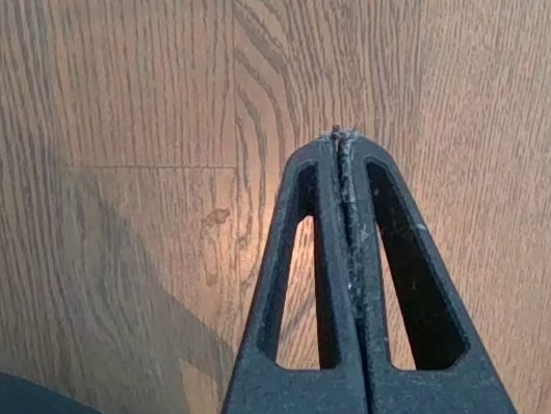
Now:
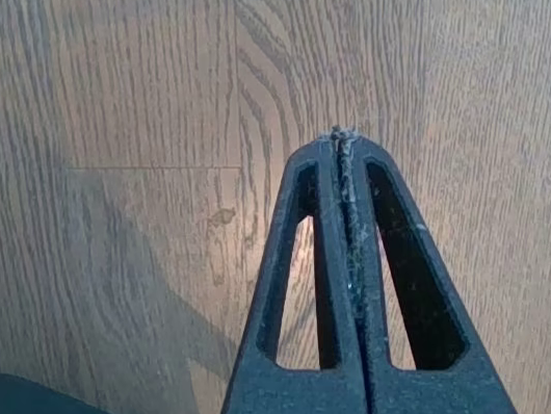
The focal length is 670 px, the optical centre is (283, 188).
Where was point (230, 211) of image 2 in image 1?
[224, 211]
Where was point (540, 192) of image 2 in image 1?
[533, 197]
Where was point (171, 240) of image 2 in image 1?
[164, 239]
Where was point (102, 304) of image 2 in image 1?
[95, 302]
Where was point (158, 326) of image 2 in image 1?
[151, 325]
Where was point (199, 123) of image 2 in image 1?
[195, 122]
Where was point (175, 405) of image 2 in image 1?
[166, 404]
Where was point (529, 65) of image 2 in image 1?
[525, 70]
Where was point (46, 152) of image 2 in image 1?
[41, 149]
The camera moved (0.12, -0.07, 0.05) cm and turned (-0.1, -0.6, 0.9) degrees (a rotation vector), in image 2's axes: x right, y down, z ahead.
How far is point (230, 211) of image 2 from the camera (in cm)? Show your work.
Match in image 1: (224, 211)
Lens distortion: small
With the camera's turn undone = (224, 211) rotated by (0.1, 0.6, -0.9) degrees = (231, 211)
Shift in x = 231 − 230 = 1 px, too small to triangulate
Estimated depth ≈ 49.0 cm
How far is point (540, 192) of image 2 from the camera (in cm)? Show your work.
Match in image 1: (533, 197)
Lens distortion: small
With the camera's turn undone = (533, 197) rotated by (0.1, 0.6, -0.9) degrees = (541, 192)
Shift in x = 541 − 540 = 1 px, too small to triangulate
Estimated depth ≈ 47.0 cm
